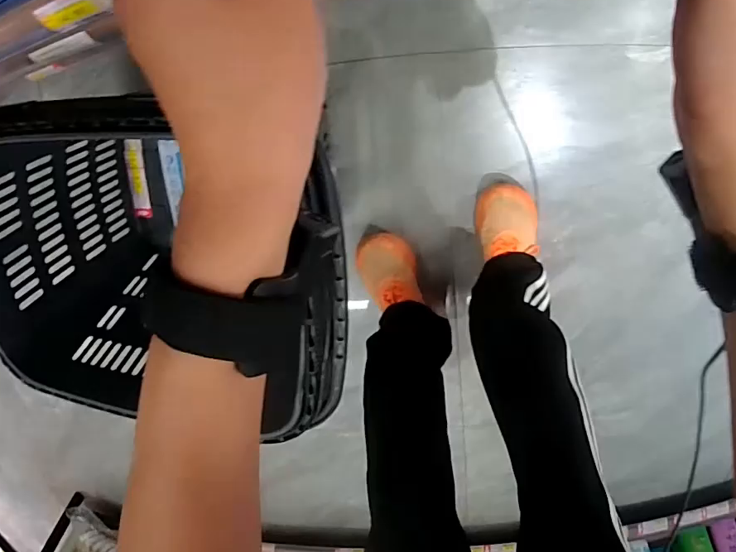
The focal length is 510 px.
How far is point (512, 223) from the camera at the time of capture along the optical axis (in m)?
0.805

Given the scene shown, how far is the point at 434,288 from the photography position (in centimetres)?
99.0

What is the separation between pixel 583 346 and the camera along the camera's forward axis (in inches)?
37.92

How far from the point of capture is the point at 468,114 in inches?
30.90

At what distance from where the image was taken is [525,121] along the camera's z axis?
781 mm

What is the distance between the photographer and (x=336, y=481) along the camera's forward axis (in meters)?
1.324

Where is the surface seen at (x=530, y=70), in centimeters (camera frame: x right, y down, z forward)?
(25.8, -32.8, 73.7)

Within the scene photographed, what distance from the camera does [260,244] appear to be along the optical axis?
0.520ft

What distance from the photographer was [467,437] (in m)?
1.176

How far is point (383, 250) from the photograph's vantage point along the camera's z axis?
0.861 m
